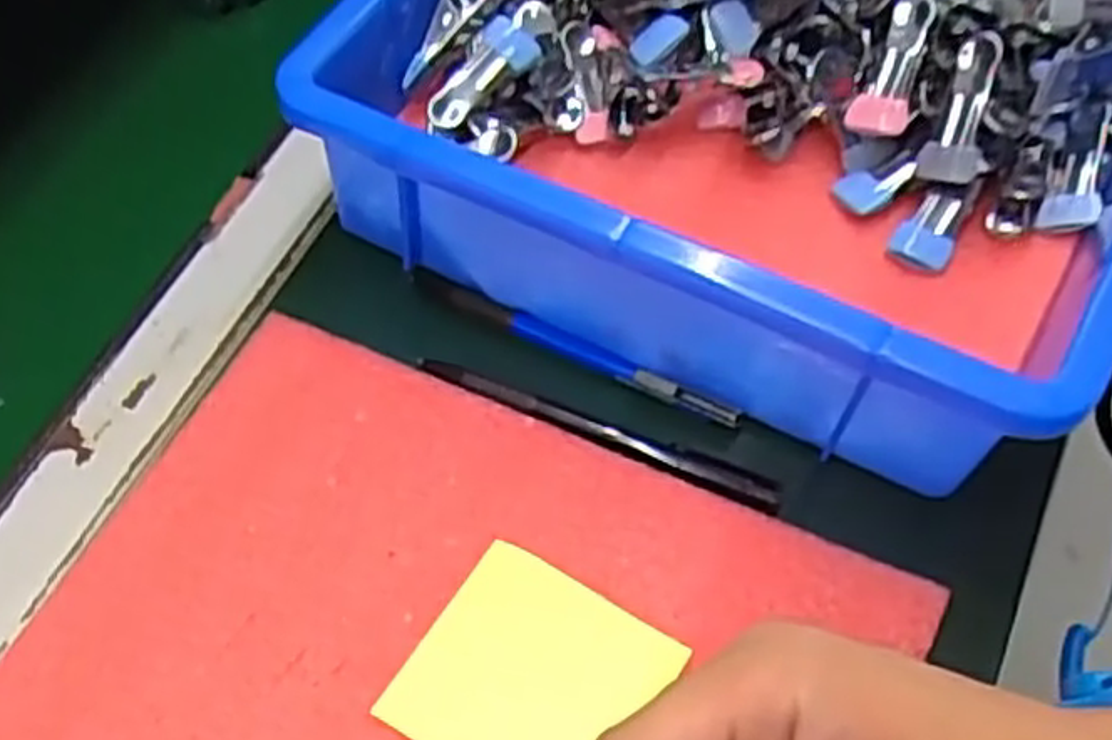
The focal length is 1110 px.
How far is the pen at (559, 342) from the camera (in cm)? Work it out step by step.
Opposite edges: (413, 277), (742, 425)
Real span parallel to the image plane ~ 14.0 cm
Span in the image = sqrt((742 - 413)**2 + (425 - 277)**2) = 361 px
Distance = focal length * real span / span in the image = 1110 * 14.0 / 361 = 43.0 cm
